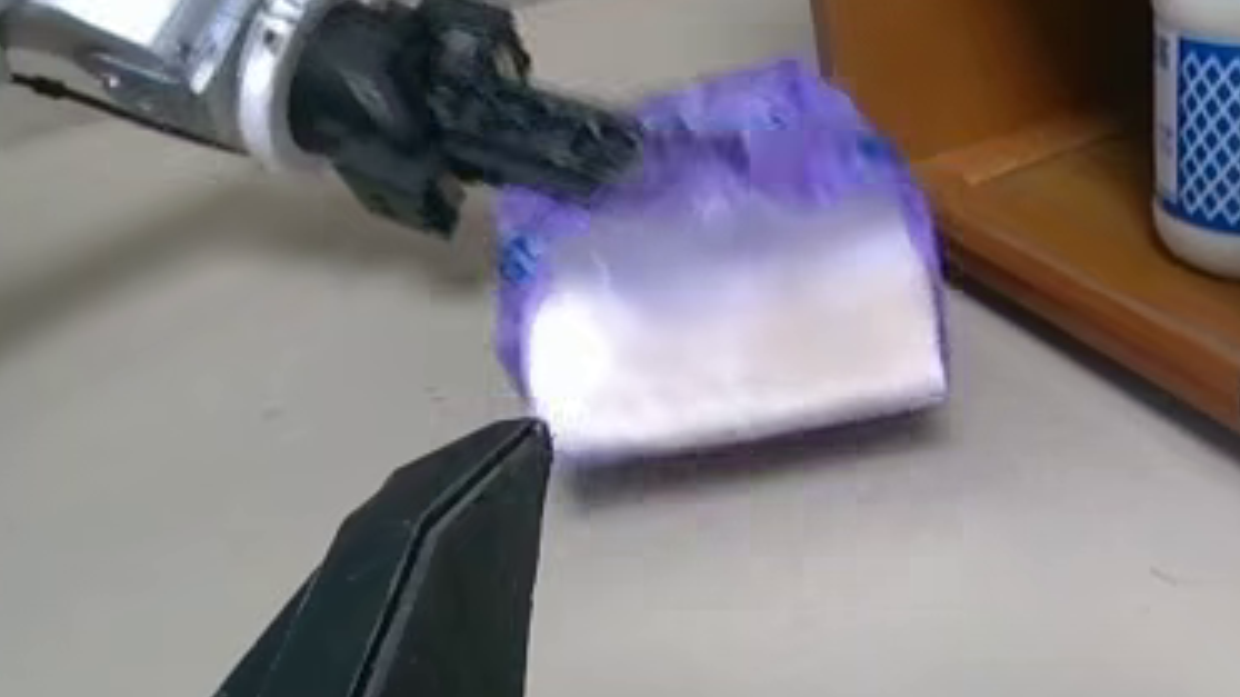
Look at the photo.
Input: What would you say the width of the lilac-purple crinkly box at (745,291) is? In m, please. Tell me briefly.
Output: The lilac-purple crinkly box at (745,291) is approximately 0.091 metres in width.
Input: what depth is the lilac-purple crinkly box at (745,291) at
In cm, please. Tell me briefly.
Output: From the lens, the lilac-purple crinkly box at (745,291) is about 26.6 centimetres away.
